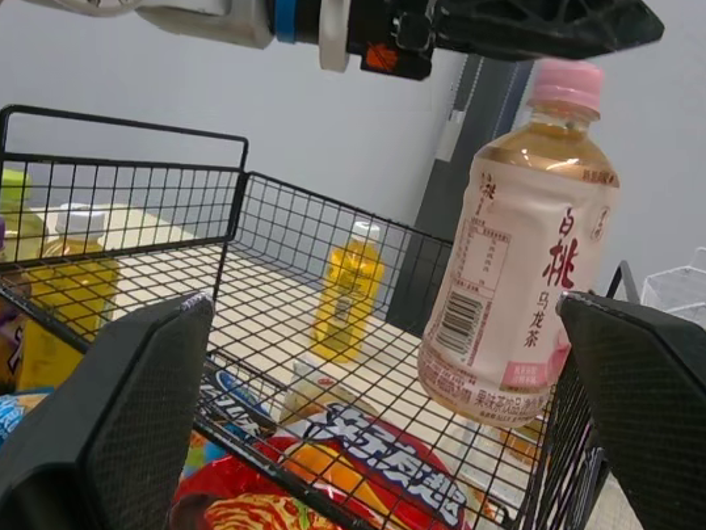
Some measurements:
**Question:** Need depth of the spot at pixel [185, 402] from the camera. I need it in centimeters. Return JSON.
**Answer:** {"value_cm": 8.6}

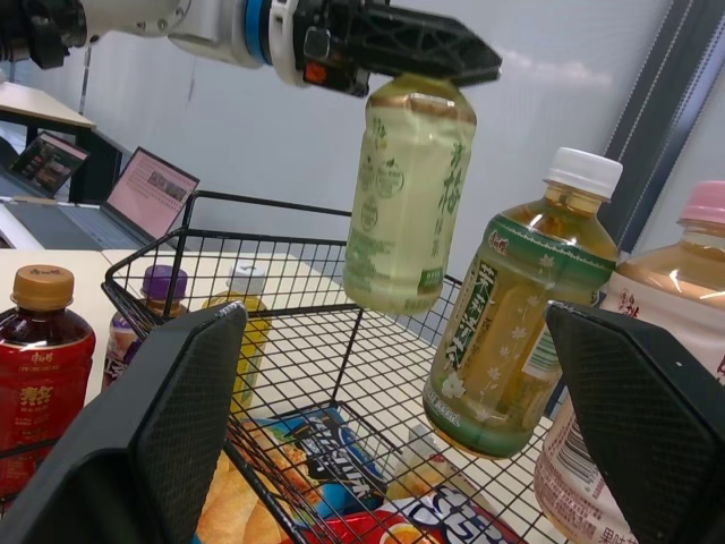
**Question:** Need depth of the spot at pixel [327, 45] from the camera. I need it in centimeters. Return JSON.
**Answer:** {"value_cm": 24.8}

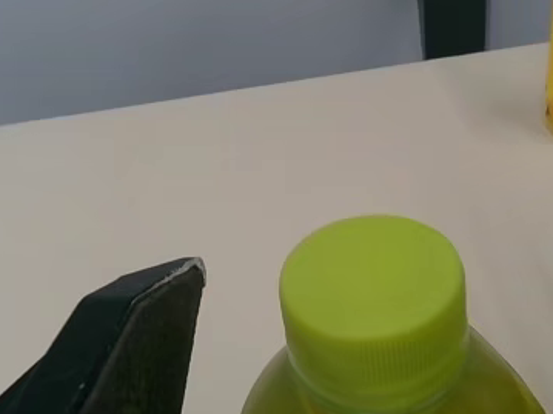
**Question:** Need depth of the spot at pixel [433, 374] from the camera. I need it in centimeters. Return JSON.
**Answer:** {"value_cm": 8.6}

